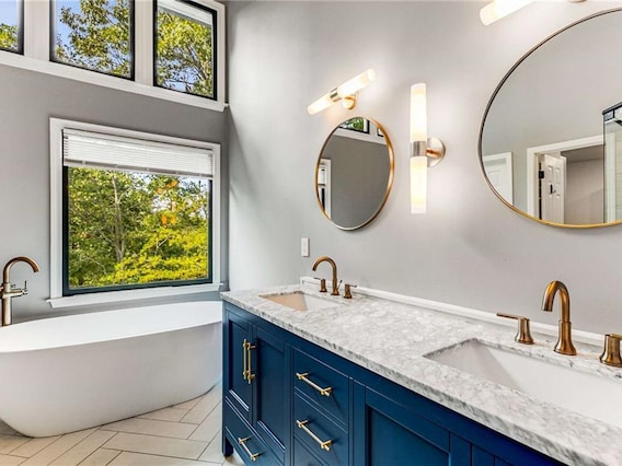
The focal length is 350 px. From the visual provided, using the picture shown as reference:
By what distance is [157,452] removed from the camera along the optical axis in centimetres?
196

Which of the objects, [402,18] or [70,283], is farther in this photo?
[70,283]

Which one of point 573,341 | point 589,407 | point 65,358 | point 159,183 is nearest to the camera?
point 589,407

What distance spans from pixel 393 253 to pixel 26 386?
2173 millimetres

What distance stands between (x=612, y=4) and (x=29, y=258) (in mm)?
3534

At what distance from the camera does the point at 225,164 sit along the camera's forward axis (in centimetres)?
359

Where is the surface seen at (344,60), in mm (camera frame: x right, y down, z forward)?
(197, -1015, 2043)

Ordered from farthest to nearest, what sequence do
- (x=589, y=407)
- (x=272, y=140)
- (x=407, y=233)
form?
(x=272, y=140), (x=407, y=233), (x=589, y=407)

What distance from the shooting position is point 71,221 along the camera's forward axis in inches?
115

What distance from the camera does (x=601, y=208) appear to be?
3.38 feet

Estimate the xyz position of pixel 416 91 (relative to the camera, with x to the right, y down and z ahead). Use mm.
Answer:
(440, -590, 1445)

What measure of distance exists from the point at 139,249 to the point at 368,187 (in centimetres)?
236

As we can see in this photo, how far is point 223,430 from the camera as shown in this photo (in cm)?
195

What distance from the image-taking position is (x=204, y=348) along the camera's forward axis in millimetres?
2471

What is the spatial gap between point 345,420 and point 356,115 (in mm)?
1532

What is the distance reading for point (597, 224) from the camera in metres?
1.04

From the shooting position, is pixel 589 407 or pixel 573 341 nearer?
pixel 589 407

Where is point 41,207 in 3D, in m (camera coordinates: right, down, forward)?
(-2.12, -0.20, 2.73)

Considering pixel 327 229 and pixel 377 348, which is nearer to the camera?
pixel 377 348

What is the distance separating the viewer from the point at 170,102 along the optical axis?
10.8 feet

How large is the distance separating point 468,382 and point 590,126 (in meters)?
0.86

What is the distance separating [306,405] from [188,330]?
1.38m

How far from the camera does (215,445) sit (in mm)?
2046
